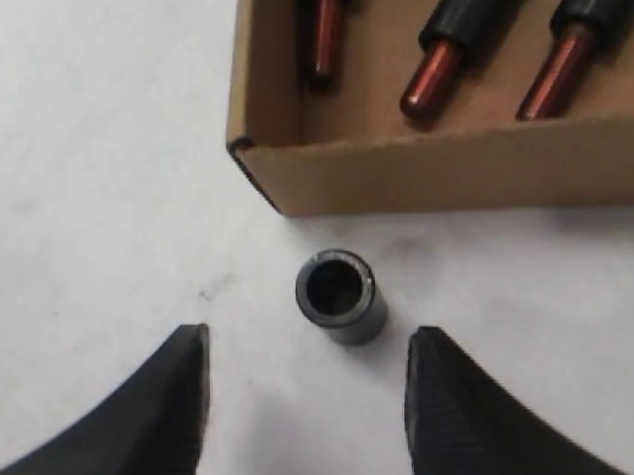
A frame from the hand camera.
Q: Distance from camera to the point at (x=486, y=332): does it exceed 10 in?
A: no
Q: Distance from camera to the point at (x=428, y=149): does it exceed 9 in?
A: no
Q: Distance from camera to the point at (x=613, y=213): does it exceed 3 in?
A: yes
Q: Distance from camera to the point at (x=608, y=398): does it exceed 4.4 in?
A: yes
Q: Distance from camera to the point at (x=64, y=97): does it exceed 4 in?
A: yes
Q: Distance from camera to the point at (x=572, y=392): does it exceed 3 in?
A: yes
